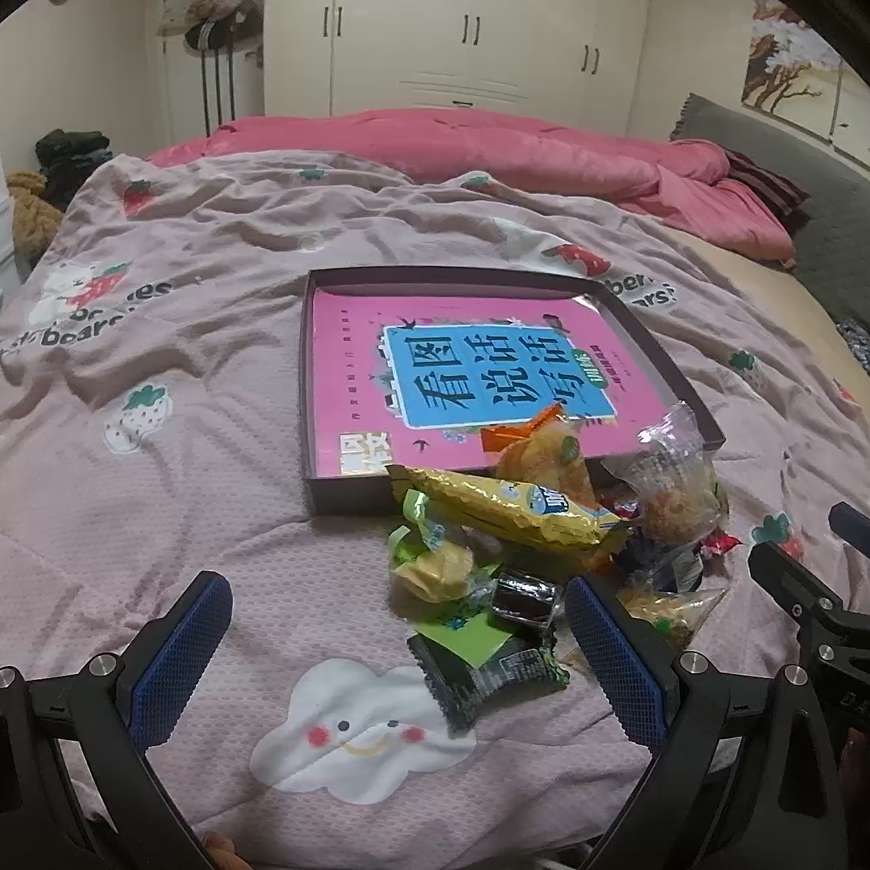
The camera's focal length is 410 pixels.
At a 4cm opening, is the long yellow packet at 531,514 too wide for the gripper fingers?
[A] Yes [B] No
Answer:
[B]
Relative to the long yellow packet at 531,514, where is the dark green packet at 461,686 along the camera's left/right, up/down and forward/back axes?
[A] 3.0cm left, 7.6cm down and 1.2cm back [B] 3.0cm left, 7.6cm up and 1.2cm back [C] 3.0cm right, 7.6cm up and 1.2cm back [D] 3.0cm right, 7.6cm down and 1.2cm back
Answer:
[A]
